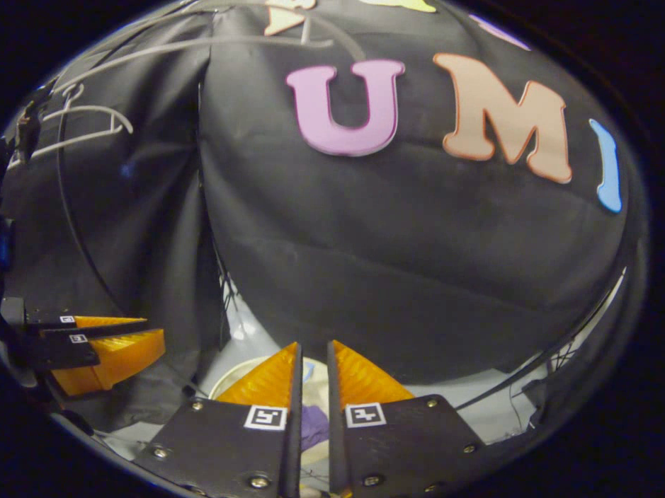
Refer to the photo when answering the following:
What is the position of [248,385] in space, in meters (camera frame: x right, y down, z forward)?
(-0.038, 0.073, 0.082)

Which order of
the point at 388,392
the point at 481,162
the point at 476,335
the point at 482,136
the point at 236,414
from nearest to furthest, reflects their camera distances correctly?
the point at 236,414 < the point at 388,392 < the point at 482,136 < the point at 481,162 < the point at 476,335

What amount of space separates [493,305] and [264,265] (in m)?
0.722

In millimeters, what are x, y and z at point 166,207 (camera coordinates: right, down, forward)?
(-531, -159, 574)

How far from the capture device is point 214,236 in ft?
2.476

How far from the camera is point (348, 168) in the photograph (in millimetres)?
511

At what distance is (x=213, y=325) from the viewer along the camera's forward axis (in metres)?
0.842

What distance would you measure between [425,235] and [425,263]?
0.083 metres

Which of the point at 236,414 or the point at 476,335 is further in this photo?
the point at 476,335

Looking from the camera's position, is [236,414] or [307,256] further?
[307,256]

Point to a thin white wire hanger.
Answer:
(83, 125)

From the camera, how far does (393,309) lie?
625mm

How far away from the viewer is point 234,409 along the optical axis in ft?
0.186

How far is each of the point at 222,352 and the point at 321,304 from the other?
0.653m

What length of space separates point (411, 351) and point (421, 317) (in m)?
0.204

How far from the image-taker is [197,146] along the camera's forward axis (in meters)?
0.608

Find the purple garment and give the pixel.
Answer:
(314, 422)

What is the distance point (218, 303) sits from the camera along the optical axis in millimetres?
853

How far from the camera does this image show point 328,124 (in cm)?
47.8
